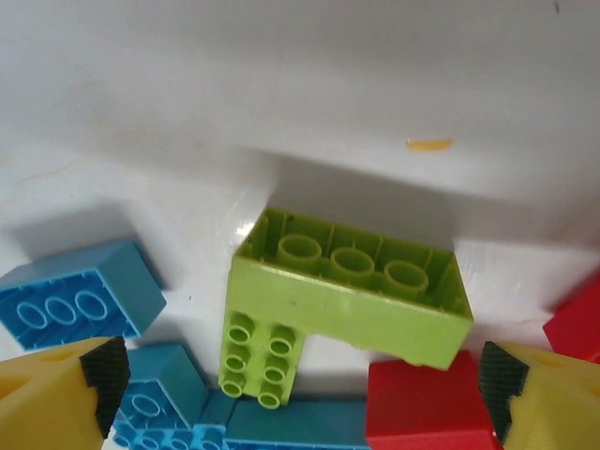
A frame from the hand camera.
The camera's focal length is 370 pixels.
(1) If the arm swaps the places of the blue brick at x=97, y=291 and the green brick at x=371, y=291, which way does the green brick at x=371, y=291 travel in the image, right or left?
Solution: left
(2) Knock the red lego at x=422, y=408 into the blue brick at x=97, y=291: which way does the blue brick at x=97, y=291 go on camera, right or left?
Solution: left
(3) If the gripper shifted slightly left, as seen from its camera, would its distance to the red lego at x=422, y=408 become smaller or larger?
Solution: larger
